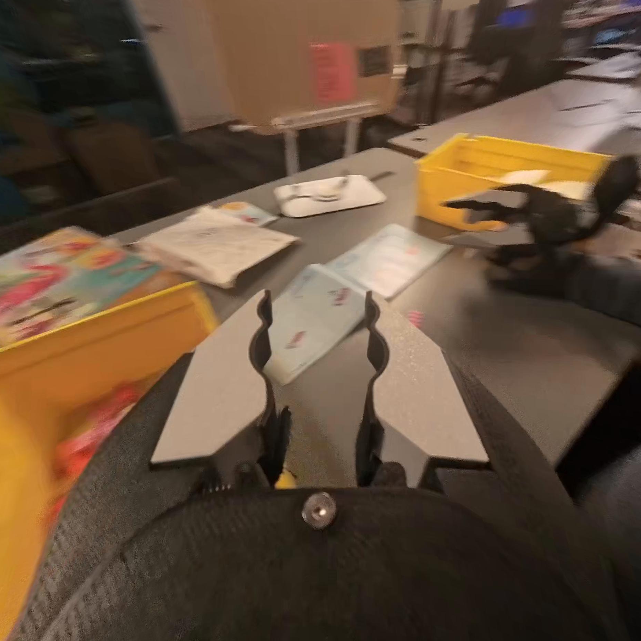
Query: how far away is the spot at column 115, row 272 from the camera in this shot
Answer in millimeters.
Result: 388
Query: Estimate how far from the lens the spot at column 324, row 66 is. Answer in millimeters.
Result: 496
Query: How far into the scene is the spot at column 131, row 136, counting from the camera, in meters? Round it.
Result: 2.23
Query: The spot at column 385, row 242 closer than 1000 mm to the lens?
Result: yes
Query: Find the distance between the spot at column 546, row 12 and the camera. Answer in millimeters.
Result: 1579
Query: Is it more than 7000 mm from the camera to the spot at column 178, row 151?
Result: no
